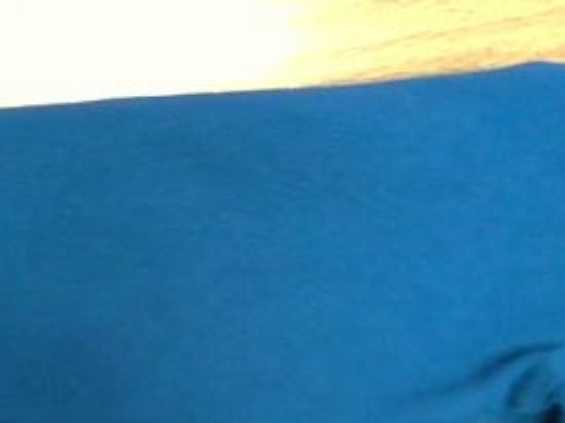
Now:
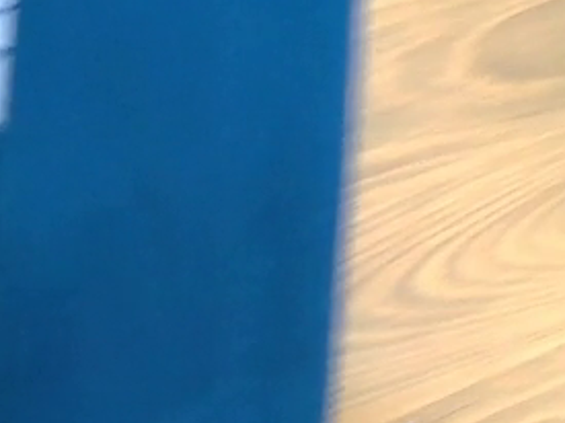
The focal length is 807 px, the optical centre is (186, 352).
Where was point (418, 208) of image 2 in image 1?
out of view
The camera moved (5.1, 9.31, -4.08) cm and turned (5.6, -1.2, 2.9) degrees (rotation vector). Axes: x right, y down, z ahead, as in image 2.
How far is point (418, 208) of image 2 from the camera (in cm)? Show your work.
In image 1: out of view, so can't triangulate
Estimated depth ≈ 27.7 cm
